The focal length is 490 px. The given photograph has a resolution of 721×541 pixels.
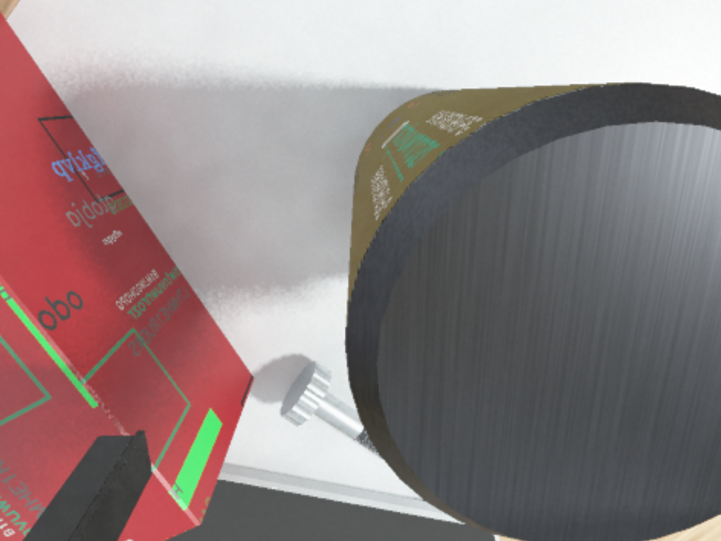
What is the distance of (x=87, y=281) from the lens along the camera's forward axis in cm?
13.7

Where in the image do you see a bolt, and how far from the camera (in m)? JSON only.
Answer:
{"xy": [324, 405], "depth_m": 0.189}

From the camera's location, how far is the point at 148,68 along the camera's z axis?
162mm

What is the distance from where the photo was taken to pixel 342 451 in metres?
0.216

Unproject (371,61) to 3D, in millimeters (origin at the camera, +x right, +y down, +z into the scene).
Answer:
(4, -70, 162)

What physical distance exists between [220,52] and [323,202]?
0.061m

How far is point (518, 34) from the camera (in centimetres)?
15.9

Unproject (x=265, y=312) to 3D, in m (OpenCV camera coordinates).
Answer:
(-0.038, 0.016, 0.193)

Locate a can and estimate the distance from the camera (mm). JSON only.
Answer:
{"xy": [590, 306], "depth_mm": 59}

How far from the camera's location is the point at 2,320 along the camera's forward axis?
0.114 metres

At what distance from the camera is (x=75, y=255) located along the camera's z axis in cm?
13.7

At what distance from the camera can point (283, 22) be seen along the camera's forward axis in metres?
0.158

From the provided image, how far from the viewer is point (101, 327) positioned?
0.134 metres
